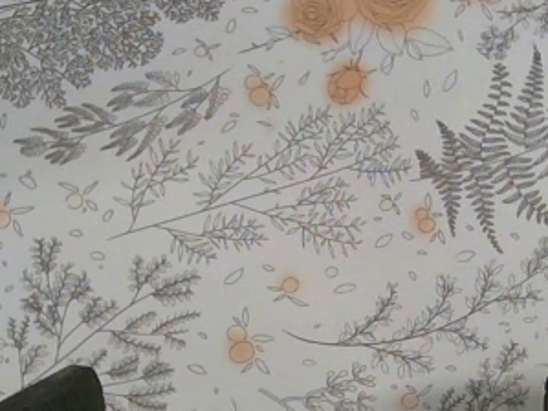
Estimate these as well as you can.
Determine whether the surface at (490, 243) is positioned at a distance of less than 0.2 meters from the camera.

no

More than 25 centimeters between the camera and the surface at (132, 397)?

yes

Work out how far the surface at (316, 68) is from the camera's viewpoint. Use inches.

The range from the camera to the surface at (316, 68) is 15.0 inches.

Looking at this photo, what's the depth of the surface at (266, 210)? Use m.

In this image, the depth of the surface at (266, 210) is roughly 0.374 meters.

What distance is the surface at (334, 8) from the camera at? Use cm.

In this image, the depth of the surface at (334, 8) is roughly 38.3 centimeters.

